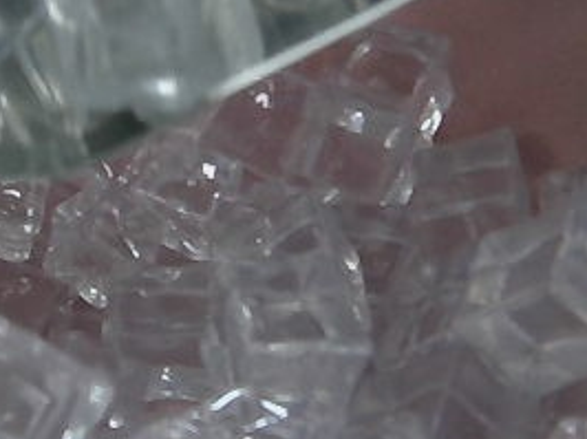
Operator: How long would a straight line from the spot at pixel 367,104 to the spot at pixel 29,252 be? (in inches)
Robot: About 3.2 inches, straight-line.
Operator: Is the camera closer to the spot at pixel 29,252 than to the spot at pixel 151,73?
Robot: No.
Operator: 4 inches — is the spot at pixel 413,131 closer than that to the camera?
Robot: No.
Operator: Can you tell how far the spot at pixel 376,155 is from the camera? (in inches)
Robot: It's 8.9 inches away.
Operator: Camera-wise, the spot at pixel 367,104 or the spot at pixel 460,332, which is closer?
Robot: The spot at pixel 460,332 sits closer.
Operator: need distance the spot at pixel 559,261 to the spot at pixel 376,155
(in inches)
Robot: approx 2.3 inches
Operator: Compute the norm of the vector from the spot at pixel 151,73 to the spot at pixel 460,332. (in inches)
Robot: That's roughly 2.8 inches.
